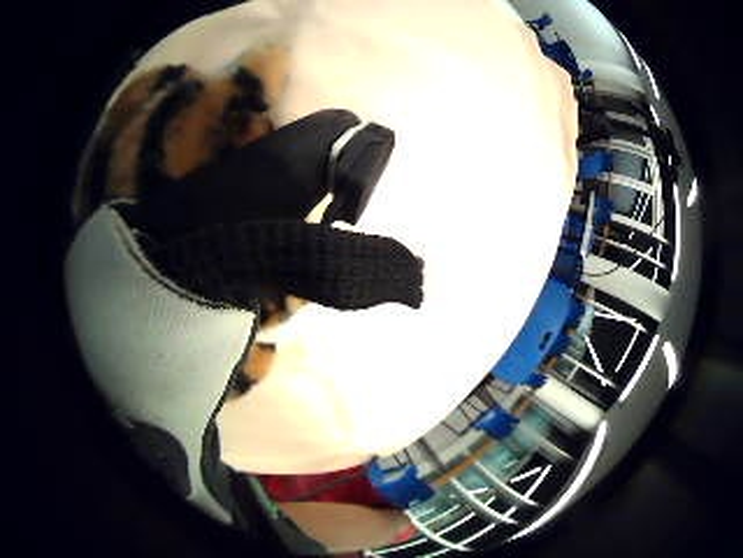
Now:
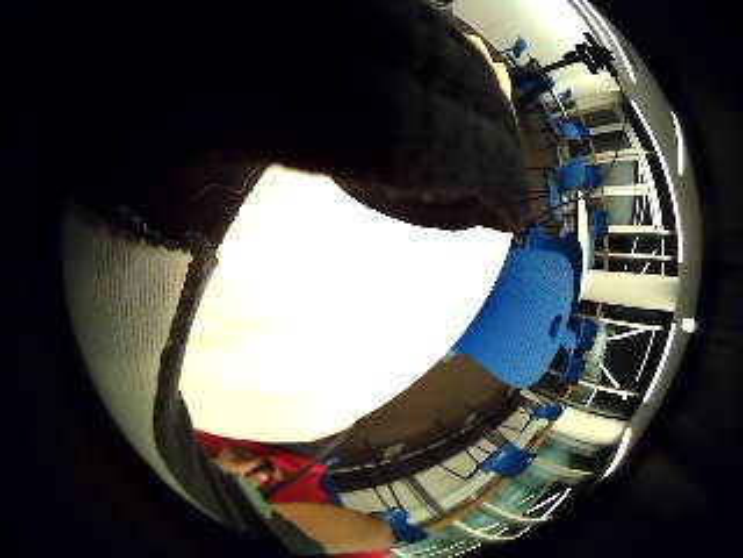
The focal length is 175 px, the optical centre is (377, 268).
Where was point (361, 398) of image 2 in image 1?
[419, 432]
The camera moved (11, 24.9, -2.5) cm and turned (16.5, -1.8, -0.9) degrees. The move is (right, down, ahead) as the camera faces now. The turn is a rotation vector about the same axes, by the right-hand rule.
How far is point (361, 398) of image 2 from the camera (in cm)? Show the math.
Match in image 1: (419, 432)
Lens distortion: too large to triangulate
Depth ≈ 18.7 cm
